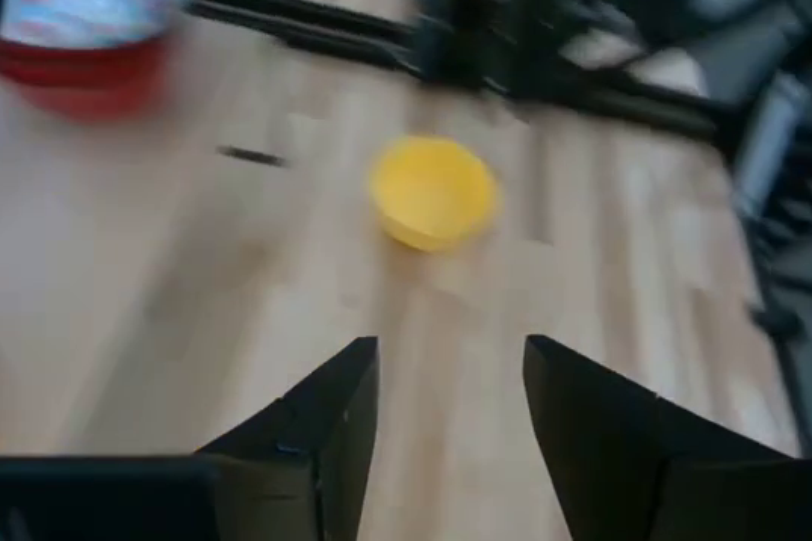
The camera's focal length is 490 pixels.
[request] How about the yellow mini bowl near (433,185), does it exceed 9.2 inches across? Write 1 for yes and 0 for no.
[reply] 0
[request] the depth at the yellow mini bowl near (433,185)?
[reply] Roughly 20.1 inches.
